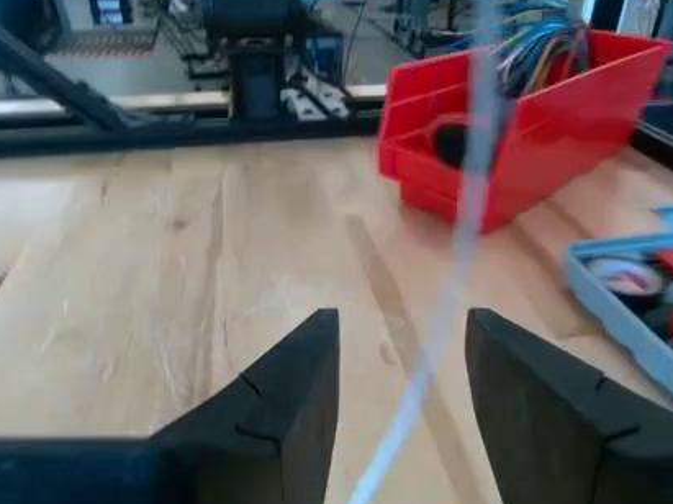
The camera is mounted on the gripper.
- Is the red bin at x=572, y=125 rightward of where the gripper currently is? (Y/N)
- Y.
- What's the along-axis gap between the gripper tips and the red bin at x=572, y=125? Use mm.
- About 297 mm.
